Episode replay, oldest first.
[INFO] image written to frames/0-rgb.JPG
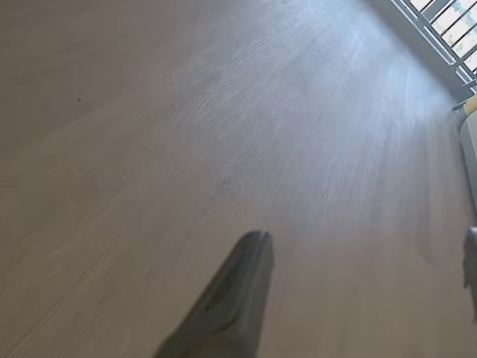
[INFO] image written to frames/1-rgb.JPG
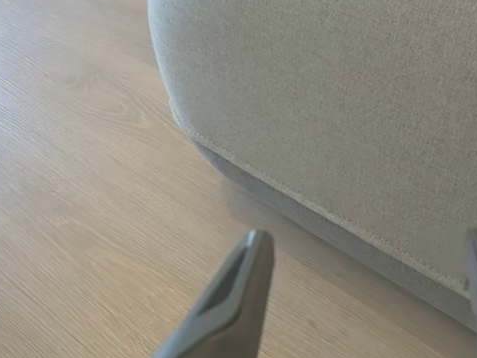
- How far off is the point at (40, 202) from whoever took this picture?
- 0.66 m.
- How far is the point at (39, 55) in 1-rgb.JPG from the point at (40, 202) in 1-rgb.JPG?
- 0.36 m.
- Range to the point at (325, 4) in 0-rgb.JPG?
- 2.50 m.
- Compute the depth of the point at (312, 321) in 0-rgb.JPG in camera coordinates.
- 0.94 m.
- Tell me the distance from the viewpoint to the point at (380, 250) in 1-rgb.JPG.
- 0.42 m.
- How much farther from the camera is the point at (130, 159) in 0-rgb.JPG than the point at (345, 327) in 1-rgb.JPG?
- 0.46 m.
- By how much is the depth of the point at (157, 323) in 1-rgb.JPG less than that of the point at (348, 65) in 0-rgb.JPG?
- 1.60 m.
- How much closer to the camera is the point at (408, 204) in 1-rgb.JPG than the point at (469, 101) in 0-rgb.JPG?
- 2.41 m.
